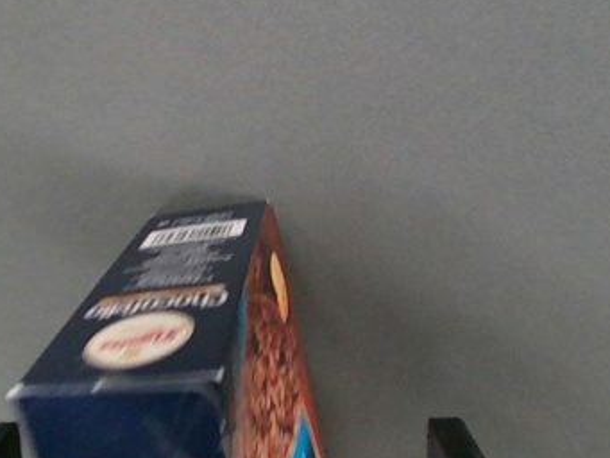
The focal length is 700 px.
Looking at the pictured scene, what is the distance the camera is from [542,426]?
268mm

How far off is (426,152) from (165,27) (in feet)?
0.327

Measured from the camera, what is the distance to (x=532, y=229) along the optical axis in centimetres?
24.8

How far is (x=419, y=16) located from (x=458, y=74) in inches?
0.91

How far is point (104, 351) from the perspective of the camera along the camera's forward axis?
132mm

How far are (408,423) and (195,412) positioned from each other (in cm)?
16.6

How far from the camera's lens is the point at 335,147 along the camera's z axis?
0.241 metres

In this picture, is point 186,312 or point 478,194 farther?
point 478,194

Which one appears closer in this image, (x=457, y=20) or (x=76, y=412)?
(x=76, y=412)

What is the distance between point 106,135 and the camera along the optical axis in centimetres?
24.4

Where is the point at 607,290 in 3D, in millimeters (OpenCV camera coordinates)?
(108, 22, 254)

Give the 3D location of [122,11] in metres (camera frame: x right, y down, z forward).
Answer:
(-0.063, -0.075, 0.232)

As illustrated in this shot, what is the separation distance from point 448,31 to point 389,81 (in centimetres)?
2.5

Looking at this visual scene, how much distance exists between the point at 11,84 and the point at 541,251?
19.8 centimetres

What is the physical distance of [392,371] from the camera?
0.865 feet

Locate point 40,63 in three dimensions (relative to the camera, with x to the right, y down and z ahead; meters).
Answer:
(-0.094, -0.059, 0.239)

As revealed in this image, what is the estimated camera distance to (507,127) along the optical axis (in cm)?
23.7

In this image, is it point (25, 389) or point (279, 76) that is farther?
point (279, 76)

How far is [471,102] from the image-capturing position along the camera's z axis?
23.5 centimetres

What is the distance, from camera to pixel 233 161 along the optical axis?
24.4cm

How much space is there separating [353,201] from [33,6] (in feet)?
0.431
